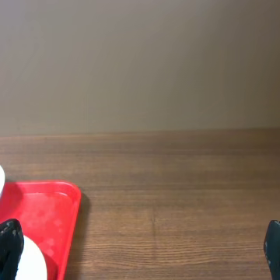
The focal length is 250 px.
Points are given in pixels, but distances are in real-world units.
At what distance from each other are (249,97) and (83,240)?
1.669 ft

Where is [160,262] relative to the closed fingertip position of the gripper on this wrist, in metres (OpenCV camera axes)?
(0.023, 0.108, 0.198)

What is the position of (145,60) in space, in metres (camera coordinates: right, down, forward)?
(0.012, -0.177, 0.560)

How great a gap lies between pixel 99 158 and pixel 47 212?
16.8 cm

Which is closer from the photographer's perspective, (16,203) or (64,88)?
(16,203)

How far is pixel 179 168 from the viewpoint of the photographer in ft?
1.571

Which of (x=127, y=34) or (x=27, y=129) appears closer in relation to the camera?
(x=127, y=34)

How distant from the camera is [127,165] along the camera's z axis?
0.488 m

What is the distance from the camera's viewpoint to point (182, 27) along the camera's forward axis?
53.4 centimetres

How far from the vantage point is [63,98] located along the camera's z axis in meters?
0.586

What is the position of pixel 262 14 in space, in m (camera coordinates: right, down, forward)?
(0.263, -0.270, 0.532)

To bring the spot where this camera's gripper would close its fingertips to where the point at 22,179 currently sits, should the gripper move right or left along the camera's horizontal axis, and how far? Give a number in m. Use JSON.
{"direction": "left", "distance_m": 0.208}

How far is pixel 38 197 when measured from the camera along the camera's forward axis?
395mm

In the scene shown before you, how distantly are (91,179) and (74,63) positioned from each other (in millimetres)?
266

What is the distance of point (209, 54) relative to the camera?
0.564 metres

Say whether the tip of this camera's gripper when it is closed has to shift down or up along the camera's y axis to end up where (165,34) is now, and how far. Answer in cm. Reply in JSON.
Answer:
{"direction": "up", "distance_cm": 26.1}

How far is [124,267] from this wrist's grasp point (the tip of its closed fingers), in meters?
0.223

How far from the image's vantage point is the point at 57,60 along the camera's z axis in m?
0.548

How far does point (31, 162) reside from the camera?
498mm

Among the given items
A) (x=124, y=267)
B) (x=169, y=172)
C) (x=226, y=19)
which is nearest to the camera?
(x=124, y=267)

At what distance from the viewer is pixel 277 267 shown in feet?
0.280

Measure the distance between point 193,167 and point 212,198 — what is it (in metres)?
0.092

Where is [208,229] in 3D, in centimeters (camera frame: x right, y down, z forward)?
(9.3, 12.2, 33.9)

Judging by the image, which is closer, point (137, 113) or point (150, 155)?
point (150, 155)

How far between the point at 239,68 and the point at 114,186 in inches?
15.71

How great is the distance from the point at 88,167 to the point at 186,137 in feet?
0.816

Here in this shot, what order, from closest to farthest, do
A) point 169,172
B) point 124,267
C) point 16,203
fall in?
1. point 124,267
2. point 16,203
3. point 169,172
